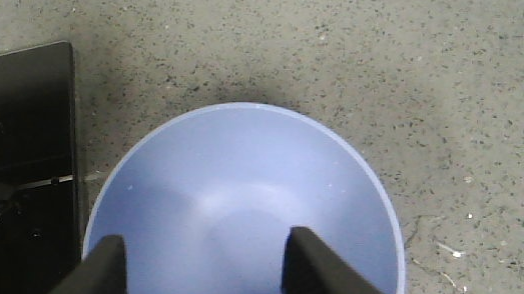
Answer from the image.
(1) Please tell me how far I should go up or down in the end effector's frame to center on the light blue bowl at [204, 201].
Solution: Down: 7.5cm.
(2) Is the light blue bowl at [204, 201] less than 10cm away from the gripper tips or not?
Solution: No.
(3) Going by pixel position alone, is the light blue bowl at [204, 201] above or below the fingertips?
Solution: Above.
